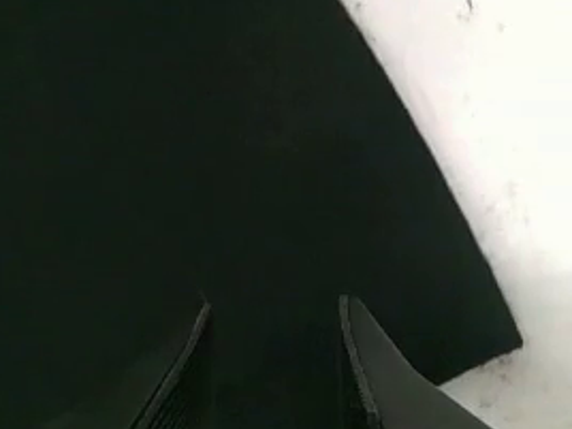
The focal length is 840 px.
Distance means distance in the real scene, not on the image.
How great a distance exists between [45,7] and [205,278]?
0.309ft

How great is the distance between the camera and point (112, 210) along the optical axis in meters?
0.238

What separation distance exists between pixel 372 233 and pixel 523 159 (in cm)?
4.0

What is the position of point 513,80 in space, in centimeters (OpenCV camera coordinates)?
(5.1, -3.0, 18.7)

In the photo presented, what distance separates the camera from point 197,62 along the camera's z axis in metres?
0.223

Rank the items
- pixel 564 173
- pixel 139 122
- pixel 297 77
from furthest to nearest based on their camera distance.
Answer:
1. pixel 139 122
2. pixel 297 77
3. pixel 564 173

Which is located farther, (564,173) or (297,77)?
(297,77)

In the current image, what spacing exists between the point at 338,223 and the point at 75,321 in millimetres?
89

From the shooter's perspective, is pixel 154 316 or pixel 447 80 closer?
pixel 447 80

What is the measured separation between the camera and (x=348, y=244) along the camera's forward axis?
20.6 cm

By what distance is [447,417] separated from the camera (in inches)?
3.64

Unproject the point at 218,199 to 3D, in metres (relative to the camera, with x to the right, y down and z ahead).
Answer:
(-0.018, -0.004, 0.222)

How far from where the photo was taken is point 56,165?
0.247 meters

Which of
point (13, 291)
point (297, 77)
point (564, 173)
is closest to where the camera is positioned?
point (564, 173)

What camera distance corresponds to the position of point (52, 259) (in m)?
0.250

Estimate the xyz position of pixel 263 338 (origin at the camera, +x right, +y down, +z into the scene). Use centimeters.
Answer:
(-0.6, 3.2, 21.8)

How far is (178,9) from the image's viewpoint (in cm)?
22.5

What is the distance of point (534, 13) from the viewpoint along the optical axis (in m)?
0.184

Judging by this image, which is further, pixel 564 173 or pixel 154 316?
pixel 154 316

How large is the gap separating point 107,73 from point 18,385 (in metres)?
0.100

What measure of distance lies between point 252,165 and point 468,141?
0.056m

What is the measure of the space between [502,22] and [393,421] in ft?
0.402

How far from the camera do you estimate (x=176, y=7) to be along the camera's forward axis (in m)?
0.225
